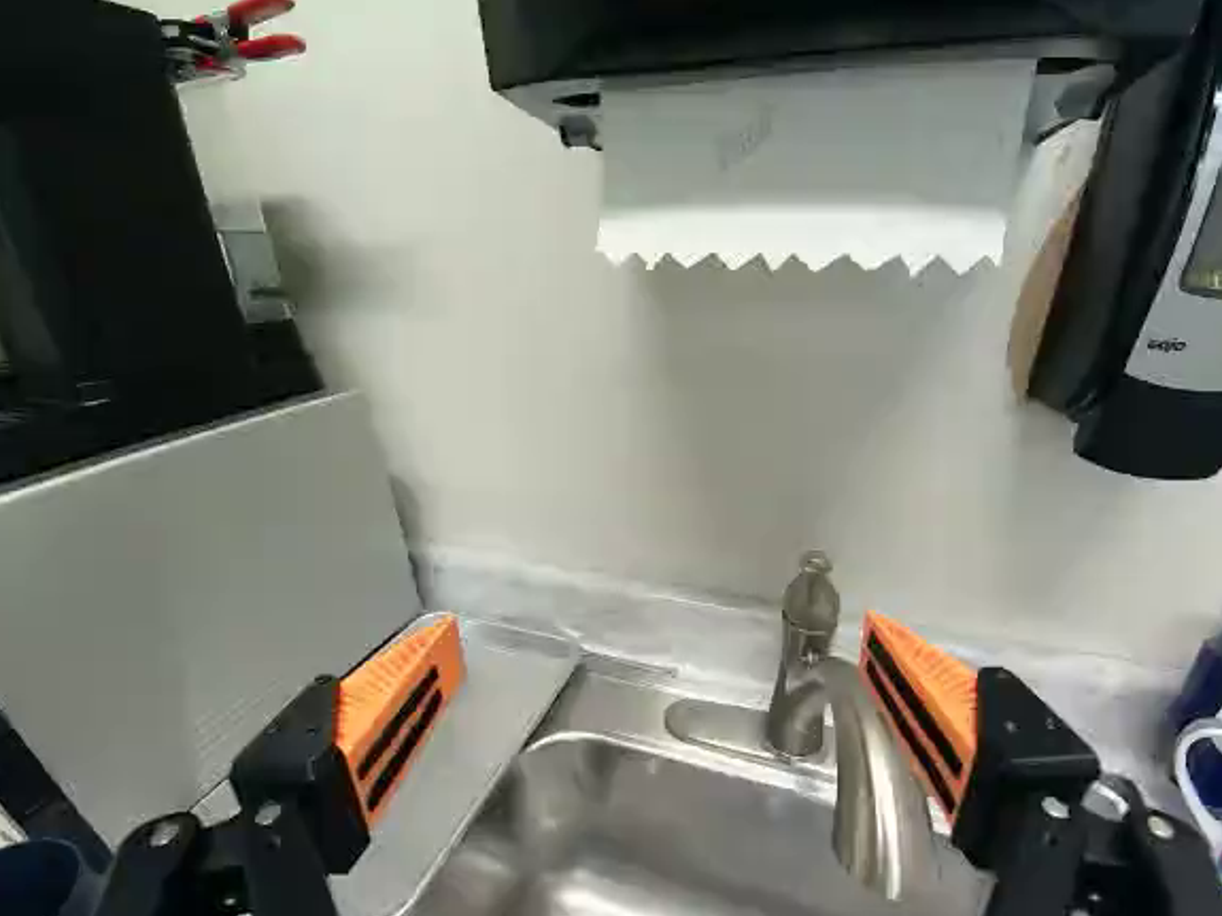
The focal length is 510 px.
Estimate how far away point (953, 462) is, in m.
0.460
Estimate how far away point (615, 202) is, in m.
0.277
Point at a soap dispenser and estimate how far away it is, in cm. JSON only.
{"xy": [1195, 300], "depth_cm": 29.0}
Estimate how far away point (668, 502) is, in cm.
56.5
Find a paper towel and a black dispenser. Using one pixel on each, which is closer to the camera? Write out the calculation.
Paper towel: at (808, 160), depth ≈ 24.2 cm
Black dispenser: at (808, 24), depth ≈ 20.0 cm
Depths: 20.0 < 24.2
Closer to the camera: black dispenser
